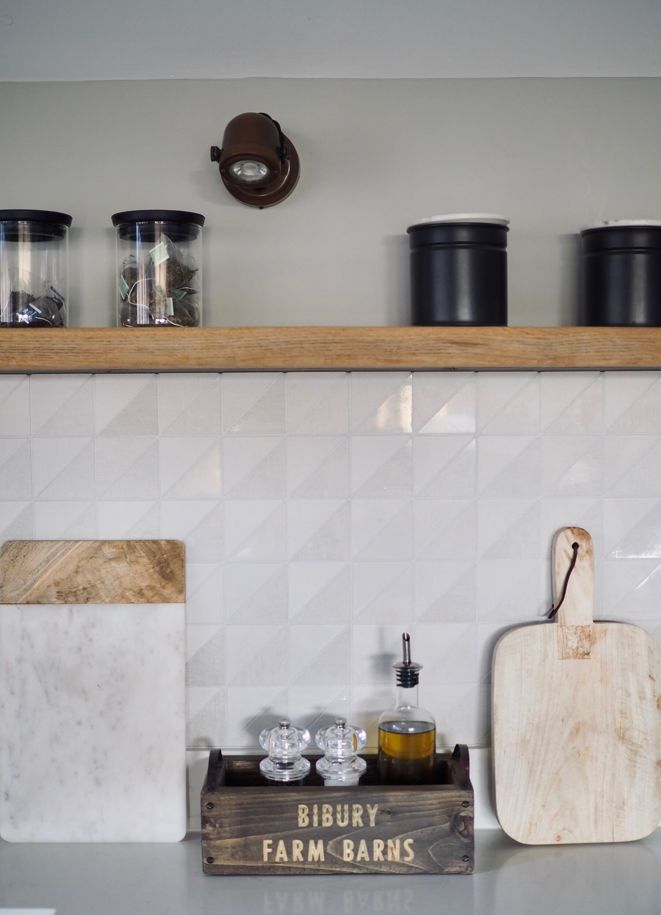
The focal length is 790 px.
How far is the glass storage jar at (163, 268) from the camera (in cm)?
116.1
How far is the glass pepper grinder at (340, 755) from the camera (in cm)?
122.4
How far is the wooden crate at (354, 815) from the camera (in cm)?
115.6
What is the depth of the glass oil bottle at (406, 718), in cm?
123.5
